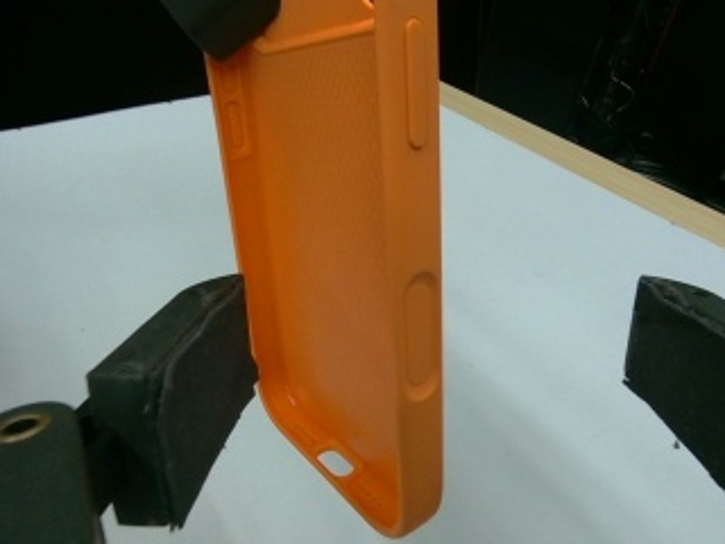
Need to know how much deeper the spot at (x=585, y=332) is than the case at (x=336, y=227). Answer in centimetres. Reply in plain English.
Looks like 16.3cm.
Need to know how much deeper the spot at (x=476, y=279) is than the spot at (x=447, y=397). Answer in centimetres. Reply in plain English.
Looks like 6.9cm.
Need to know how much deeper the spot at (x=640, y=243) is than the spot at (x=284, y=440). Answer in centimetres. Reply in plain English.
Looks like 12.6cm.
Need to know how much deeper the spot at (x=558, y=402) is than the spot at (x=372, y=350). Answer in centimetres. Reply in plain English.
Looks like 12.6cm.
